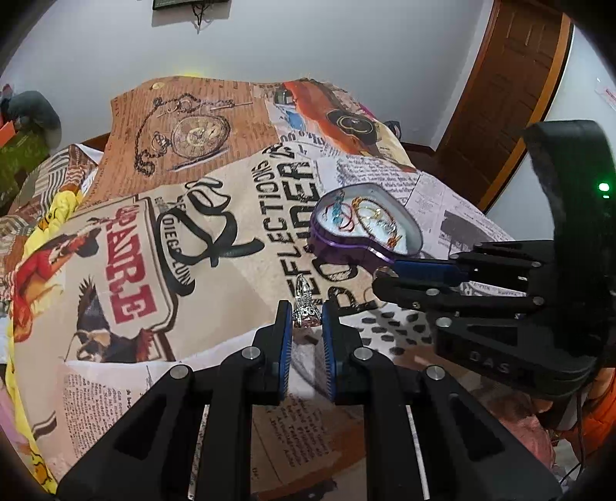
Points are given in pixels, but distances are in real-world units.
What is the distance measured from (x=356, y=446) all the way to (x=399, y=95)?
6.355 ft

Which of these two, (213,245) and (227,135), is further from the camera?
(227,135)

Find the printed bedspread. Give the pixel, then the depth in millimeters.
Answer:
[216, 293], 157 millimeters

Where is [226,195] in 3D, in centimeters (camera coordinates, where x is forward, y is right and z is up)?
(25.4, -9.3, 6.0)

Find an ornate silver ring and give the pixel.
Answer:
(306, 305)

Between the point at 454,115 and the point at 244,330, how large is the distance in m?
2.270

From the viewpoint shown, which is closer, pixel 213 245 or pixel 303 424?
pixel 303 424

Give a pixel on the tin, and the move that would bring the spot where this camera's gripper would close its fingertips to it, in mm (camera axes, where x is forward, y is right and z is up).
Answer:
(339, 251), offset (55, 24, 33)

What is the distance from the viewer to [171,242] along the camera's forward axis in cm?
19.3

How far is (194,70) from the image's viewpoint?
0.882 metres

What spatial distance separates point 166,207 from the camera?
208 millimetres

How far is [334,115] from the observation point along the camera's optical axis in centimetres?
60.1

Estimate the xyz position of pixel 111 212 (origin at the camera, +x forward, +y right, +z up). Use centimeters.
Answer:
(24.9, -28.3, 5.1)

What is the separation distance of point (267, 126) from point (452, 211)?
36.3cm

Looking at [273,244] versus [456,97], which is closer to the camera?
[273,244]

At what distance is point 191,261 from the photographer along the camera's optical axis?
0.191 metres

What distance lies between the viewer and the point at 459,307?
9.8cm

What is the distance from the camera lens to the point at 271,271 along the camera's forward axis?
0.558 ft

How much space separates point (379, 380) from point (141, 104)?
0.621m

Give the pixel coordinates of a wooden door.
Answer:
[512,96]

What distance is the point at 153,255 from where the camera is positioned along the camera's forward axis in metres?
0.174
